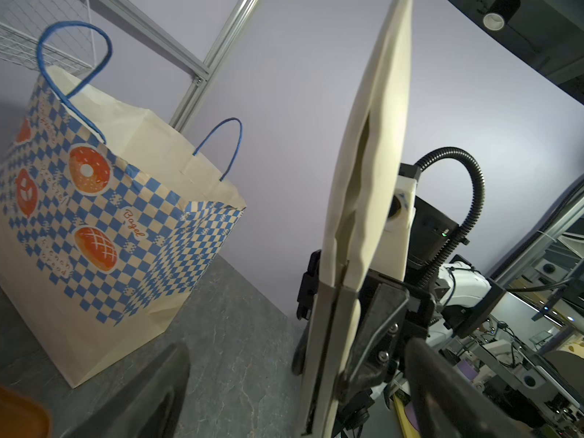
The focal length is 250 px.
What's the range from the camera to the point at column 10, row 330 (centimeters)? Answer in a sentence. From the lens, the point at column 10, row 330 is about 31.9 centimeters away.
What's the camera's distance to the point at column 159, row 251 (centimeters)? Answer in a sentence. The camera sees the point at column 159, row 251 at a depth of 27.5 centimeters.
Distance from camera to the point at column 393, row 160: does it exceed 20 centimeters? no
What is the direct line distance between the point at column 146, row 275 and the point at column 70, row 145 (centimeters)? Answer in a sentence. The real-world distance between the point at column 146, row 275 and the point at column 70, row 145 is approximately 14.8 centimeters.
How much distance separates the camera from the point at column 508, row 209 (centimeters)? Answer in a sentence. The distance between the lens and the point at column 508, row 209 is 69.5 centimeters.
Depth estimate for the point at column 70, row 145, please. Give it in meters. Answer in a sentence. The point at column 70, row 145 sits 0.251 meters from the camera.
